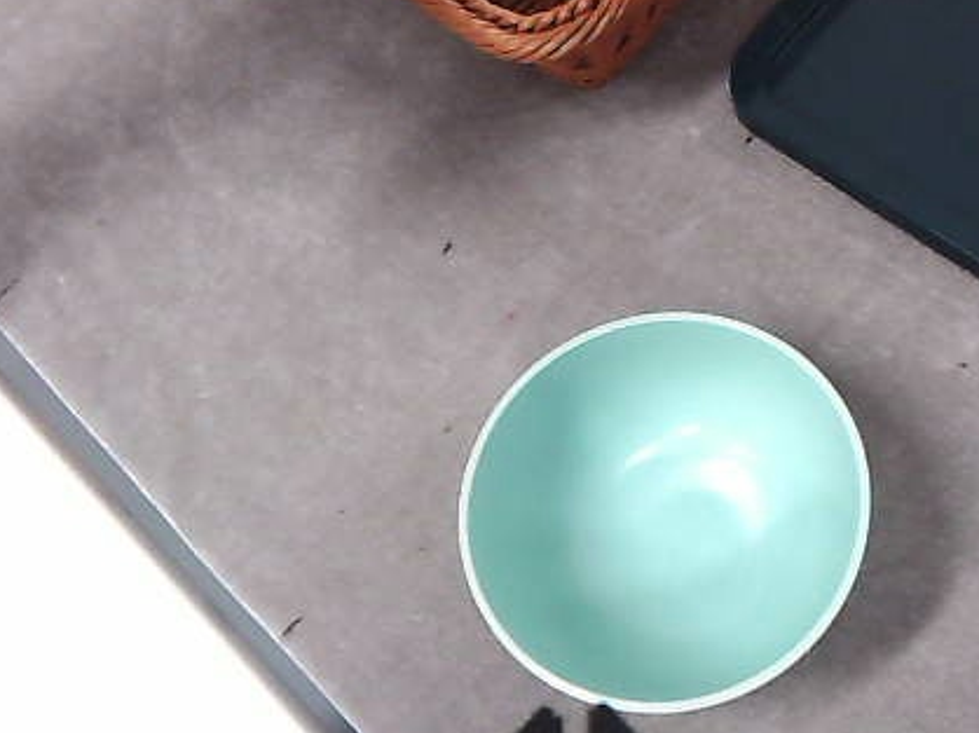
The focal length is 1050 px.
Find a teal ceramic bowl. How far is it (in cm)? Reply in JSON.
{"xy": [661, 521], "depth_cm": 35.6}
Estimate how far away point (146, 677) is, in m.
0.393
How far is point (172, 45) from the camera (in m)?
0.493
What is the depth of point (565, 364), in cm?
33.3
